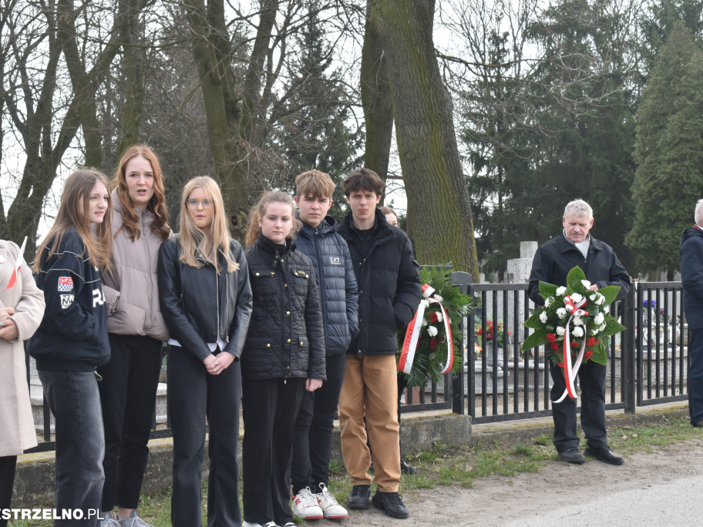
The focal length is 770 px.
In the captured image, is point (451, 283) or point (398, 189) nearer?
point (451, 283)

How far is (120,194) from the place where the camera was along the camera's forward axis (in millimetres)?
4436

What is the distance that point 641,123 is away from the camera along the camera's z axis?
3611 cm

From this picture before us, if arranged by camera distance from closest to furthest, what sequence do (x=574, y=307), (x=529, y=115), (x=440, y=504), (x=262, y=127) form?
(x=440, y=504), (x=574, y=307), (x=262, y=127), (x=529, y=115)

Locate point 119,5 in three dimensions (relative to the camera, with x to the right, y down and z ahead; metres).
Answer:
(-3.67, -4.07, 12.07)

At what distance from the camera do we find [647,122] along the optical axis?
35641 mm

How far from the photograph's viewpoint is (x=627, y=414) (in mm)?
8229

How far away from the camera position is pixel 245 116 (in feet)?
46.3

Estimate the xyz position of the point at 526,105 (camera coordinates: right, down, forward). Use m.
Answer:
(3.79, -3.42, 16.79)

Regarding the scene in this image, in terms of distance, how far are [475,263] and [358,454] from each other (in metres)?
5.08

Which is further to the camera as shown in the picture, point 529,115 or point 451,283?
point 529,115

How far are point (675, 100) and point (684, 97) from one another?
40 cm

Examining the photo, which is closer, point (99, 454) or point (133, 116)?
point (99, 454)

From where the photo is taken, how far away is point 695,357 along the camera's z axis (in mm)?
8066

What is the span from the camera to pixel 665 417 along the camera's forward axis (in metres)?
8.42

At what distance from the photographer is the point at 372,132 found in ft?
43.0

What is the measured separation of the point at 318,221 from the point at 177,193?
1904 centimetres

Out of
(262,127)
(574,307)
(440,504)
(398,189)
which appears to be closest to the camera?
(440,504)

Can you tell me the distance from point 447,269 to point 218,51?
7.70m

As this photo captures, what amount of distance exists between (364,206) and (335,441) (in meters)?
2.02

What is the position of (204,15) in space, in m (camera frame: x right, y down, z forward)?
(-2.40, -4.05, 12.53)

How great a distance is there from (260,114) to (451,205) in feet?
19.9

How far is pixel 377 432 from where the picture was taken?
5168 mm
